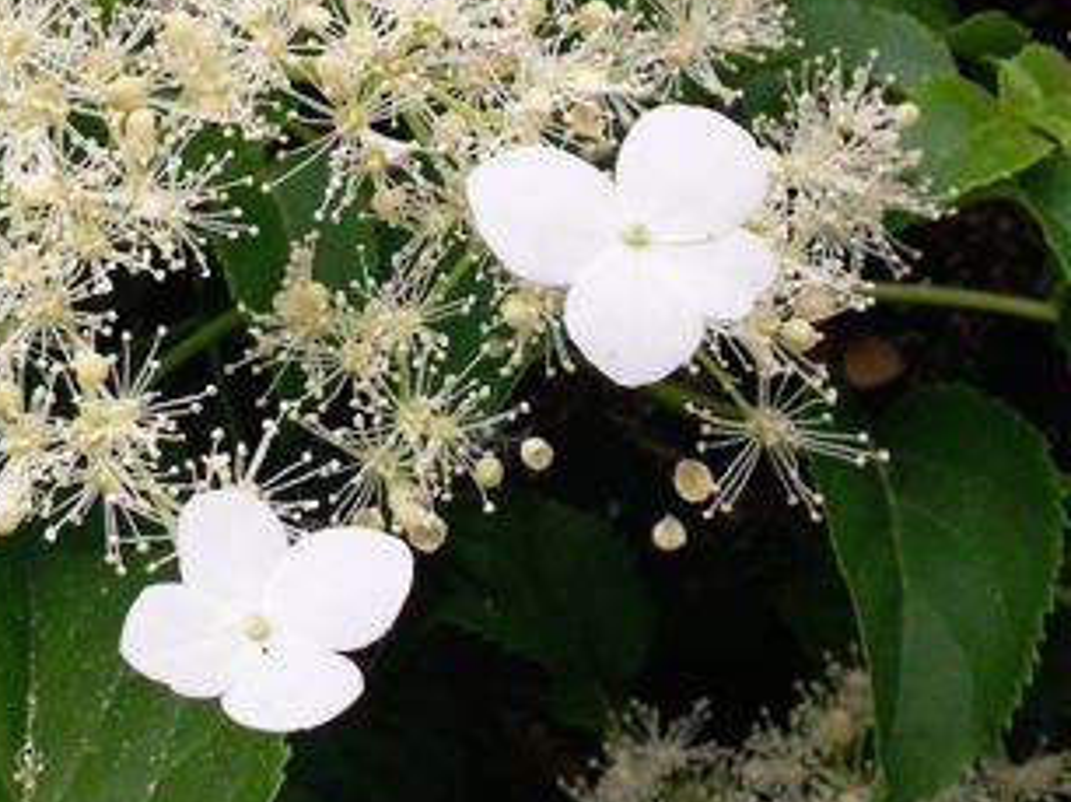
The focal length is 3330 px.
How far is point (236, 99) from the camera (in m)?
0.352
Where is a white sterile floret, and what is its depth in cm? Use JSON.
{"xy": [635, 236], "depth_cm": 33.3}
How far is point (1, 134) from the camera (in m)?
0.353
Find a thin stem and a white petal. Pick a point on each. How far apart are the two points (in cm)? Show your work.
Thin stem: at (967, 299), depth ≈ 41.1 cm
White petal: at (687, 173), depth ≈ 33.2 cm
Offset across the image ≈ 4.8 cm
Depth offset = 41.1 − 33.2 = 7.9 cm
Straight-line distance = √(offset across the image² + depth offset²) = √(4.8² + 7.9²) = 9.2 cm
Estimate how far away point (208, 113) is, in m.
0.352
